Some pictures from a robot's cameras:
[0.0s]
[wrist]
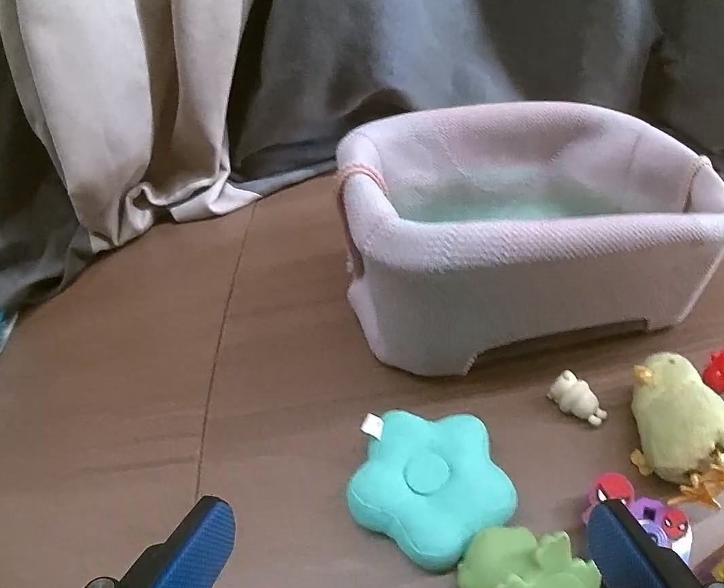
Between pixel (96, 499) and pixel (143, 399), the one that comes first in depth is pixel (96, 499).
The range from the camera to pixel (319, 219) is 411 mm.
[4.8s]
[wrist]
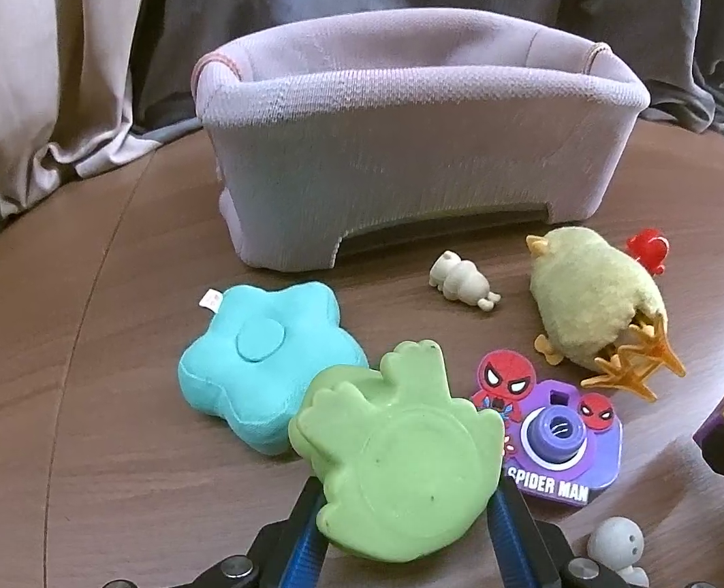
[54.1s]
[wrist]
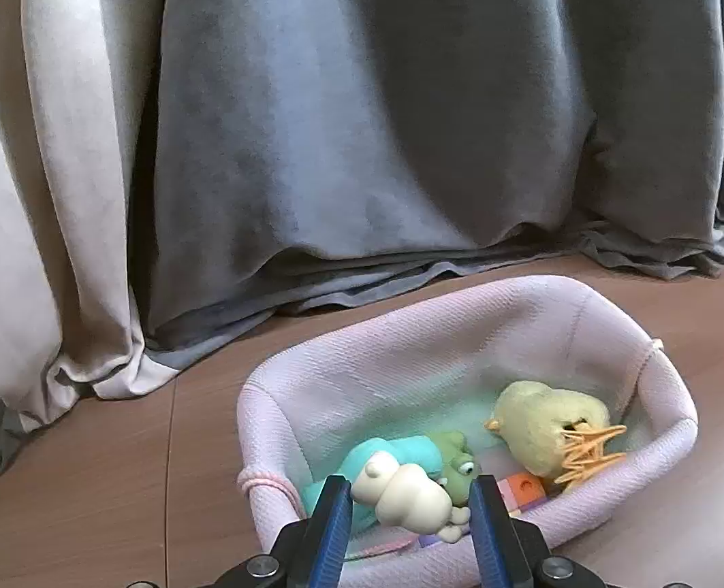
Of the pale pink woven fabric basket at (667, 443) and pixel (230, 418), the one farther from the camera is pixel (230, 418).
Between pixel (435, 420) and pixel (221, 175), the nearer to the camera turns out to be pixel (435, 420).
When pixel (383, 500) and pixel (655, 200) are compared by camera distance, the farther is pixel (655, 200).
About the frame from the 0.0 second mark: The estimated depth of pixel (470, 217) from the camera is 294 mm.
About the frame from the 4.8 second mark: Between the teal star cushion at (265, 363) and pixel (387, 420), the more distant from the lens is the teal star cushion at (265, 363).
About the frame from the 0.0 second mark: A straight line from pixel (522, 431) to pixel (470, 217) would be 156 mm long.
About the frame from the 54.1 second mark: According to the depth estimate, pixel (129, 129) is 293 mm from the camera.
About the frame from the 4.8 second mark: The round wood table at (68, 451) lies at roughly 162 mm from the camera.
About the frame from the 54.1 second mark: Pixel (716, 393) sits 279 mm from the camera.
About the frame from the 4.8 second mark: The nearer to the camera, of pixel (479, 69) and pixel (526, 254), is pixel (479, 69).
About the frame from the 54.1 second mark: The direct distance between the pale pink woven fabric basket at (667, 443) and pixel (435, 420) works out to 154 mm.
